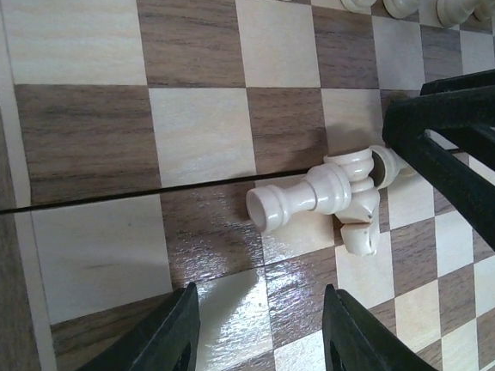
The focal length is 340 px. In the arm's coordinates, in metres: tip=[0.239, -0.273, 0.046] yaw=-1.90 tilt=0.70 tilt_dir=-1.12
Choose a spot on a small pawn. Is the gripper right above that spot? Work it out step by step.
Small pawn: pixel (456, 3)
Where the gripper would land: (240, 294)
Offset right in the image ≈ 0.100 m
Offset up in the image ≈ 0.118 m
Image right, in the arm's axes = (cos(yaw), sin(yaw)) = (cos(-1.90), sin(-1.90)) = (-0.323, -0.946)
Image up, in the arm's axes = (-sin(yaw), cos(yaw)) = (0.946, -0.323)
Move = offset right × image right + offset up × image up = 0.100 × (-0.323, -0.946) + 0.118 × (0.946, -0.323) = (0.079, -0.133) m
New position = tip + move = (0.239, -0.273) + (0.079, -0.133) = (0.318, -0.406) m
Distance to move = √(0.079² + (-0.133)²) = 0.155 m
Lined up (within 0.02 m)? 0.155 ≥ 0.02, so no
